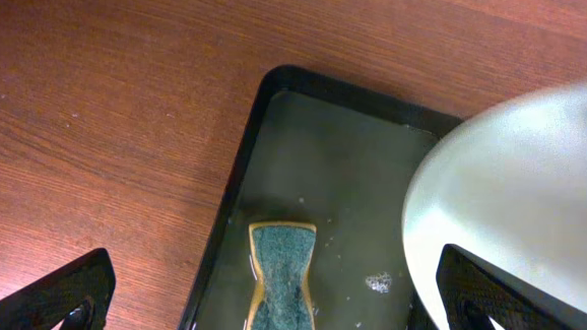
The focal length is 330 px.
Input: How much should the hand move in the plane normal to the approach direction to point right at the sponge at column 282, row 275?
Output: 4 millimetres to the right and 132 millimetres down
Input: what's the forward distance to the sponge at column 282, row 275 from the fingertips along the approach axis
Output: 118 millimetres
